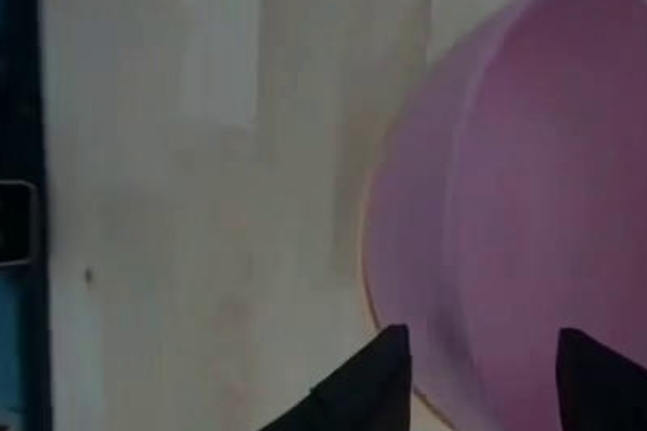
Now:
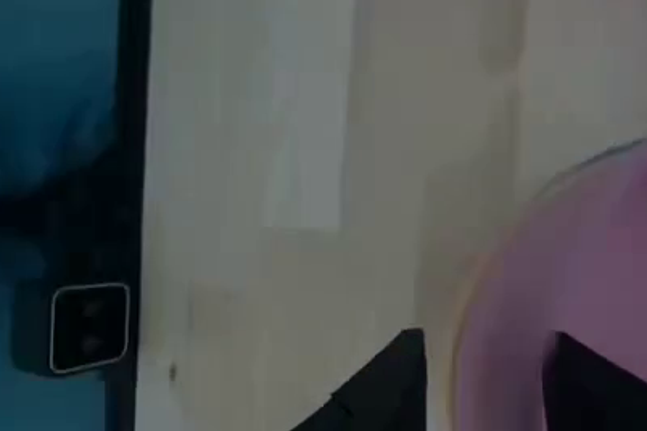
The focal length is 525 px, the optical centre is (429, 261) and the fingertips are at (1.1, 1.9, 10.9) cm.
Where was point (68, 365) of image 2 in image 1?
out of view
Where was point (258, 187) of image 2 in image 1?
[169, 79]
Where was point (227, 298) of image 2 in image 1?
[141, 198]
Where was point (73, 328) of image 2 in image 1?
out of view
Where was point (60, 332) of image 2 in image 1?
out of view
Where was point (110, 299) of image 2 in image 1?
[12, 197]
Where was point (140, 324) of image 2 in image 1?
[49, 227]
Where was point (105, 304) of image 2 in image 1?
[6, 201]
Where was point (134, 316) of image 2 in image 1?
[41, 219]
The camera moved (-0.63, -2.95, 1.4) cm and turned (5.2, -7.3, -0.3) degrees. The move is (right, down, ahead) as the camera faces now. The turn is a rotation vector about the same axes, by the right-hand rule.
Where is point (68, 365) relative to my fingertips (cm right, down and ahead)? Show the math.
Match in image 1: out of view, so can't triangulate
Depth by eye ≈ 26.3 cm
Right of the camera ≈ -18.4 cm
Down from the camera ≈ 5.3 cm
From the fingertips = (right, down, depth) - fingertips = (-18.4, 5.3, 26.3) - (1.1, 1.9, 10.9) = (-19.5, 3.4, 15.4) cm
Between the fingers? no
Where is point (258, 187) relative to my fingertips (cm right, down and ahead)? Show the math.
Match in image 1: (169, 79)
Lens distortion: small
With the camera's turn undone = (169, 79) rotated by (-5.2, 7.3, 0.3) degrees = (254, 138)
Disparity in y = 138 - 187 = -49 px
Pixels from centre = 138 - 261 = -123 px
Depth = (focal length · move down - pixels from centre · move ahead) / disparity = (525 · (-2.95) - (-123) · 1.4) / (-49) = (-1548.75 - (-172.2)) / (-49) = -1376.55 / (-49) = 28.1 cm
Right of the camera = (x - centre x) · depth / focal length = (258 - 429) · 28.1 / 525 = -9.2 cm
Down from the camera = (y - centre y) · depth / focal length = (187 - 261) · 28.1 / 525 = -4.0 cm
From the fingertips = (right, down, depth) - fingertips = (-9.2, -4.0, 28.1) - (1.1, 1.9, 10.9) = (-10.3, -5.9, 17.2) cm
Between the fingers? no
